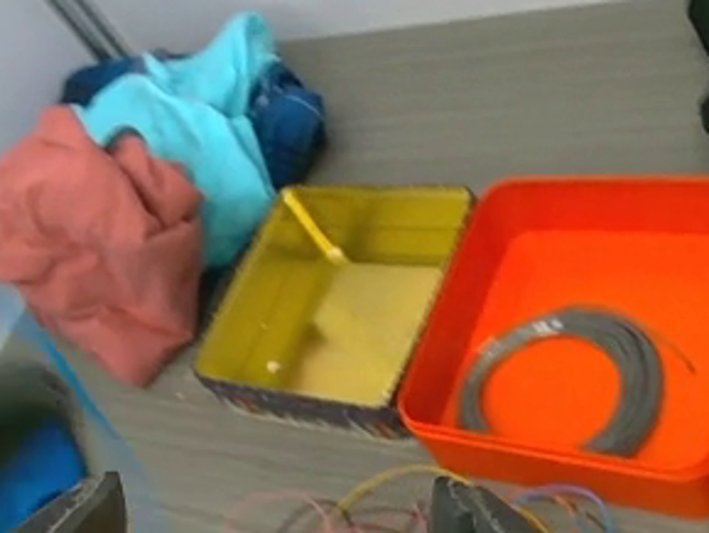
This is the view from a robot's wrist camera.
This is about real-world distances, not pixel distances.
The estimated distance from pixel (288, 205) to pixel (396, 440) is 21.5cm.
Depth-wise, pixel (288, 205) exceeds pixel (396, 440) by 12.4cm.
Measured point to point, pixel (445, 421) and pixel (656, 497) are 14.7cm apart.
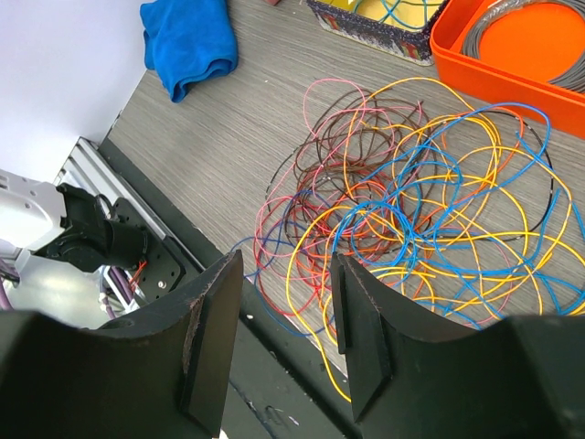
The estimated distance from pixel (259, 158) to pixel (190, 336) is 39.6cm.
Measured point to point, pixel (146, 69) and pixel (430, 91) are 49.8cm apart.
